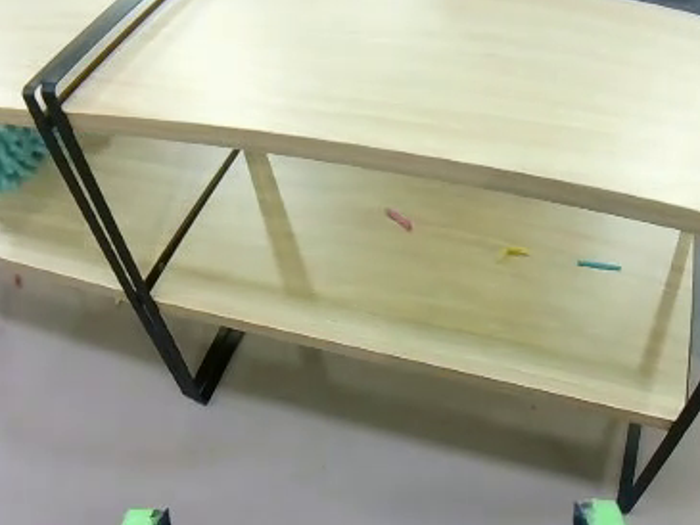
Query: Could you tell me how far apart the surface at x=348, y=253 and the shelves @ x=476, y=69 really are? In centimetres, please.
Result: 20.2 cm.
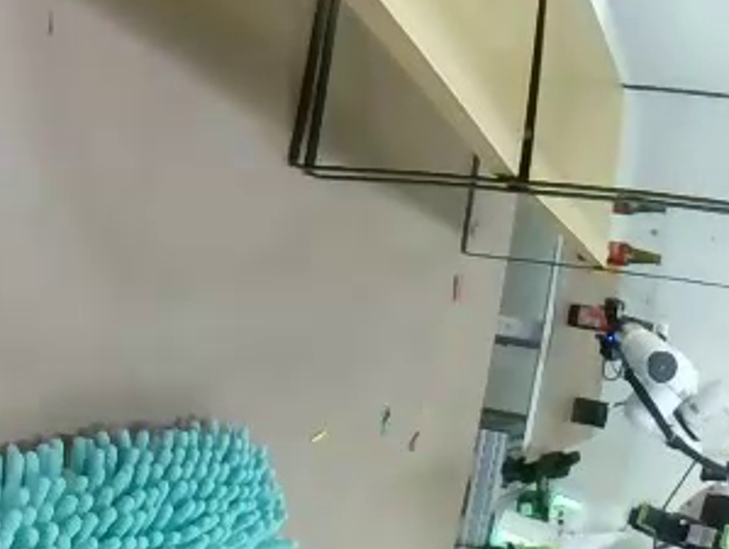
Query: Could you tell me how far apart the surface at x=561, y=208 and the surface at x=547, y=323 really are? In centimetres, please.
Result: 144.5 cm.
